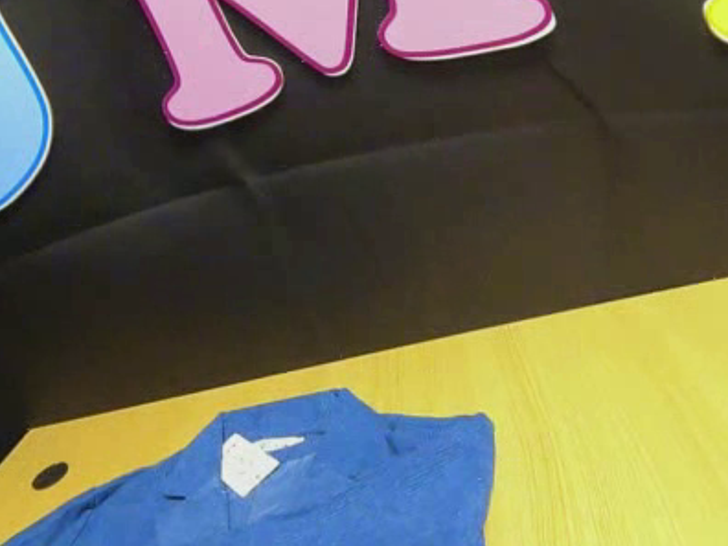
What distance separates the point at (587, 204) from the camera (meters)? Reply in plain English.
Along the camera's viewing axis, the point at (587, 204) is 0.565 m out.

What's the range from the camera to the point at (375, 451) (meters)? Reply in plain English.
The point at (375, 451) sits 0.462 m from the camera.

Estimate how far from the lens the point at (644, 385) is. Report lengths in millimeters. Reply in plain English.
The camera sees the point at (644, 385) at a depth of 458 mm.

